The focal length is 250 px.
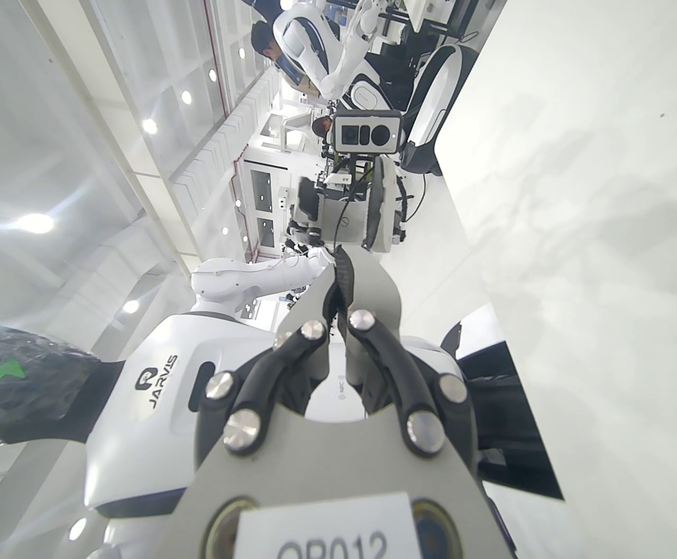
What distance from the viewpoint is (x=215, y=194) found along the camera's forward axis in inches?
206.45

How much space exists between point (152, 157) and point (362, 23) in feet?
12.012

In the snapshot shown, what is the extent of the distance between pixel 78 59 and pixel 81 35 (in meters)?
0.277

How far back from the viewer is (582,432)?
0.596ft

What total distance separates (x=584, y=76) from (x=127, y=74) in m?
4.909

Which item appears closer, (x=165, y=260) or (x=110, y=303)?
(x=110, y=303)

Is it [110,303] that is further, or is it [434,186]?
[110,303]

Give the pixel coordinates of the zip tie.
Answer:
(343, 217)

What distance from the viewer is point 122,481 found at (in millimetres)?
312

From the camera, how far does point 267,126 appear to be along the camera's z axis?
568.1cm

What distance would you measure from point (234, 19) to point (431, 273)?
6382 millimetres

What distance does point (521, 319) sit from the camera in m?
0.246

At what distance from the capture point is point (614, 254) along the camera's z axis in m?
0.180

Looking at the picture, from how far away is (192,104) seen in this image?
4.363 metres

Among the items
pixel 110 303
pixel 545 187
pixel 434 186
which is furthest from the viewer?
pixel 110 303

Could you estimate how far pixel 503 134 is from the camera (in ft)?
1.023

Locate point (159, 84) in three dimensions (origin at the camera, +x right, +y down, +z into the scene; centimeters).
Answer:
(-283.1, -286.9, 364.7)

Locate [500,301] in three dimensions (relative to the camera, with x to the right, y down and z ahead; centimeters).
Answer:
(18.5, 3.8, 27.6)
